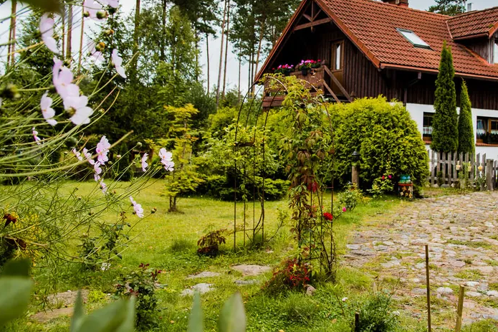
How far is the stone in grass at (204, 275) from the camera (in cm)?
492.2
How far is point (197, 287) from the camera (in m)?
4.45
